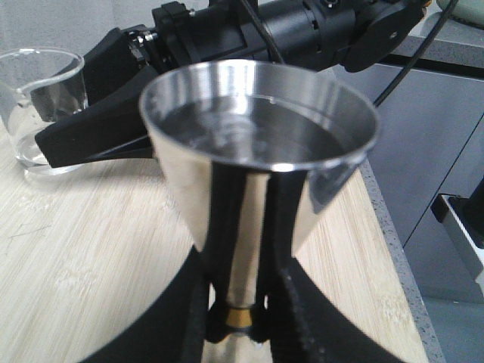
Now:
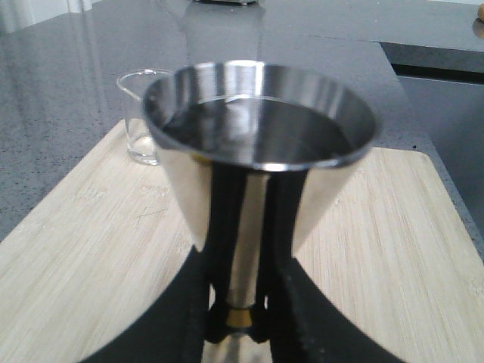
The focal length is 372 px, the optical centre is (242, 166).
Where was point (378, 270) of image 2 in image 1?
hidden
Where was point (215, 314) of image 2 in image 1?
on the gripper
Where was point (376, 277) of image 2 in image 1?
hidden
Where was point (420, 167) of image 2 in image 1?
hidden
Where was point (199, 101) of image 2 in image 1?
moved
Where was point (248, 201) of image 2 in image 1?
moved
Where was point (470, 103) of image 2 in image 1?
[400, 89]
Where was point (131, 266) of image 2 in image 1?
out of view
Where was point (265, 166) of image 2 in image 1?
moved
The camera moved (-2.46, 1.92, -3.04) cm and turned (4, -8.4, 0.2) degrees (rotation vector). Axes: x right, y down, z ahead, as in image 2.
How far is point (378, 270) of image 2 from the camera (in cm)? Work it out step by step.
Match in image 1: hidden, so can't triangulate
Depth ~ 21.4 cm
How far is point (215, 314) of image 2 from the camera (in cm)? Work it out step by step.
Match in image 1: it moves with the camera, so can't triangulate
Depth ~ 7.6 cm
